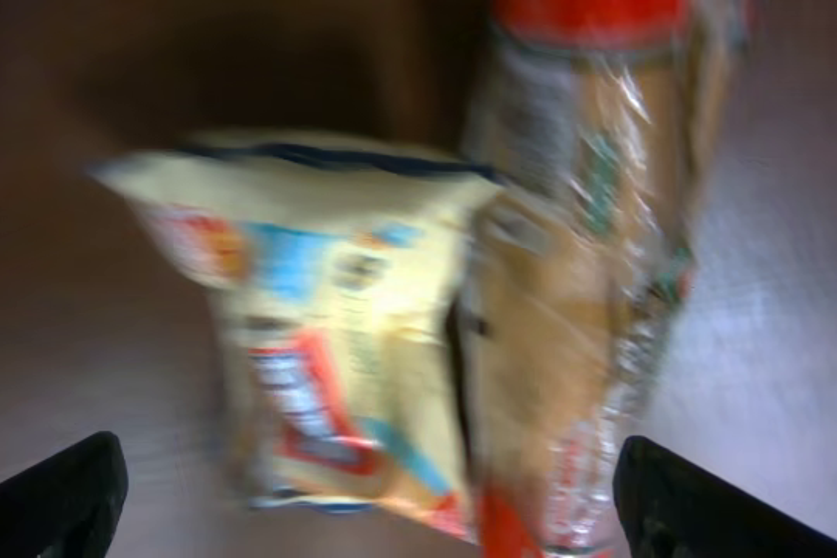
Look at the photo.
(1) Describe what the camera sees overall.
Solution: Two packets lie side by side on a dark brownish surface, and the picture is quite blurry. The left one is cream with blue and red printing, and the right one is a longer tan packet with shiny clear wrapping and red ends. Two dark gripper fingertips show at the lower left and lower right.
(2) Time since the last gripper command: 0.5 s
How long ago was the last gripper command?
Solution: 0.5 s ago
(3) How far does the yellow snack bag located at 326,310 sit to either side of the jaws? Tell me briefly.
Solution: Close to 0.5 inches to the left.
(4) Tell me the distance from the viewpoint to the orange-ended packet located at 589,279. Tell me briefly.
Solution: 5.4 inches, roughly.
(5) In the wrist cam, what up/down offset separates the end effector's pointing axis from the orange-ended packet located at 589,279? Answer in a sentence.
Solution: Jog 0.5 inches up.
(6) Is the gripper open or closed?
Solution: The gripper is open, with its two dark fingers well apart.
